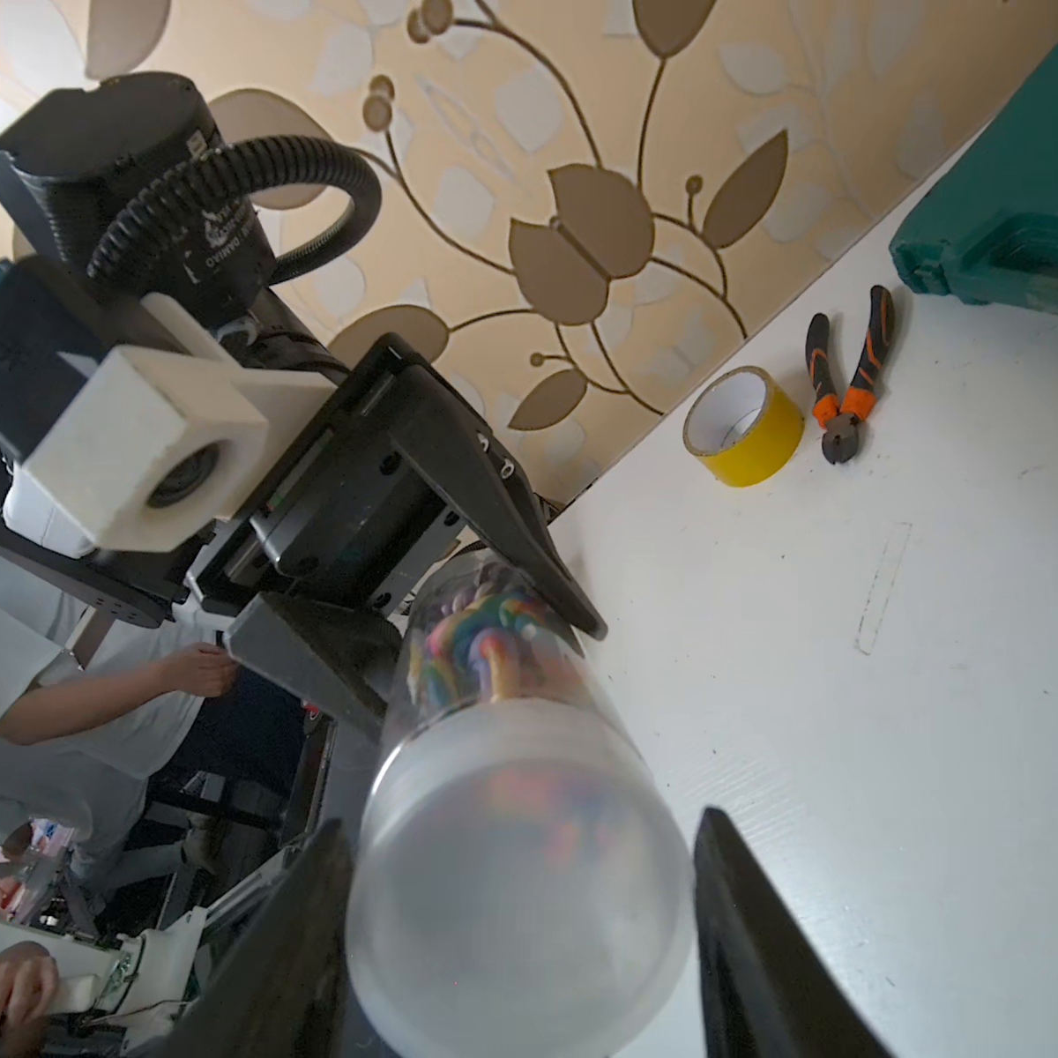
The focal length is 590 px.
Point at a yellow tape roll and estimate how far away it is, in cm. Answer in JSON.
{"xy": [748, 438], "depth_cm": 48.7}
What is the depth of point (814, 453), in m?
0.48
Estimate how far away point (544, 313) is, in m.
0.67
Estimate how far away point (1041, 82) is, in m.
0.40
